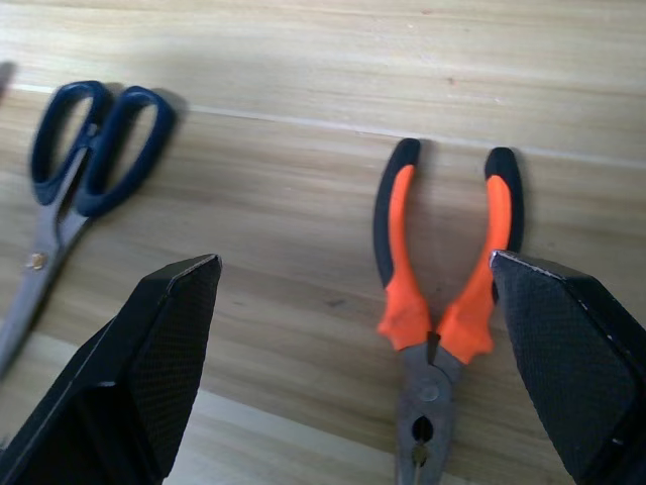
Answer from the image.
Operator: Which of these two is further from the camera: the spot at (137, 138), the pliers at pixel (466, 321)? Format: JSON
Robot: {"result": "spot at (137, 138)"}
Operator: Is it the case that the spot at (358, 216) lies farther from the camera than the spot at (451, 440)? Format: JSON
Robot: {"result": true}
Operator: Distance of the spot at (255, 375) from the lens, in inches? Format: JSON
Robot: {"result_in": 6.9}
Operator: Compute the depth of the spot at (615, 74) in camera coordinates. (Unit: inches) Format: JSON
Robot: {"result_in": 7.1}
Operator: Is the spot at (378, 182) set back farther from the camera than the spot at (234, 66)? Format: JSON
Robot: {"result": false}
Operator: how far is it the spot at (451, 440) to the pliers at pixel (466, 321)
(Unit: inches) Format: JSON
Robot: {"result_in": 1.8}
